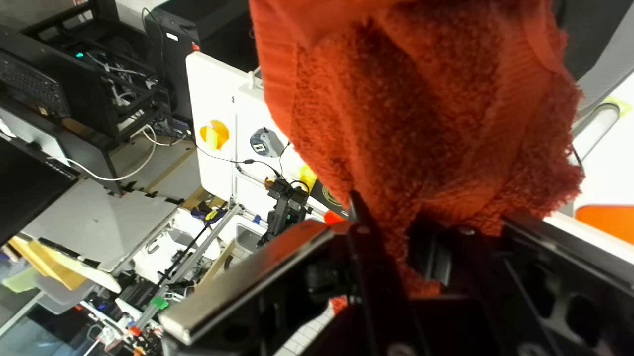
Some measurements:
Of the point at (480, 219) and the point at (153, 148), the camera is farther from the point at (153, 148).
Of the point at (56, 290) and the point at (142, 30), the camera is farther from the point at (56, 290).
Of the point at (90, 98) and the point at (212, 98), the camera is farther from the point at (90, 98).
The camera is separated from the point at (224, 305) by 0.3 feet.
